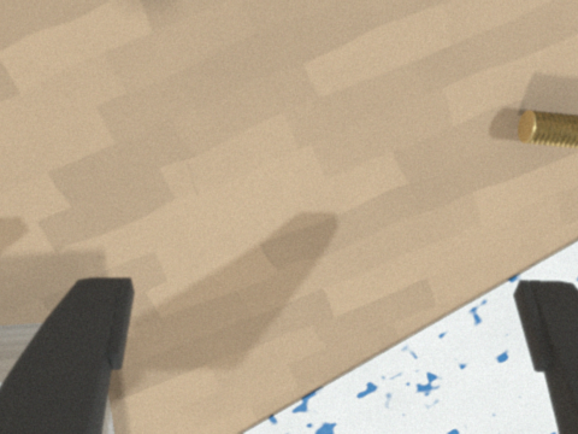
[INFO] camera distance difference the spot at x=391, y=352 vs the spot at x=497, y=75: 3.3 centimeters
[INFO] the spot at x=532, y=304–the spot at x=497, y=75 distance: 6.4 centimeters
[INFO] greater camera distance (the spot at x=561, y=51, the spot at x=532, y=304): The spot at x=561, y=51
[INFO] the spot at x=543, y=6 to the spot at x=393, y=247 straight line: 6.7 centimeters
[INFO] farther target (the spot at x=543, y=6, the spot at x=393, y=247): The spot at x=393, y=247
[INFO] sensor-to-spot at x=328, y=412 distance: 20.6 centimeters
